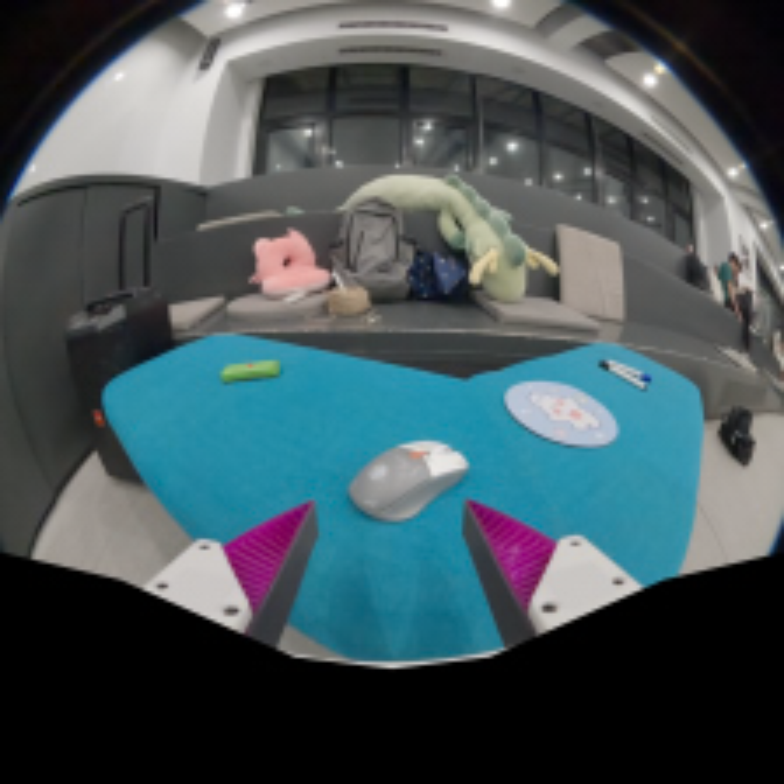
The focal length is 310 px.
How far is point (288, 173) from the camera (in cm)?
149.0
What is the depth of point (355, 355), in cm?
86.3
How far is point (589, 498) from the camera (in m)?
0.268
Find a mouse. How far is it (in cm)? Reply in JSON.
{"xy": [397, 484], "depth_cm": 26.9}
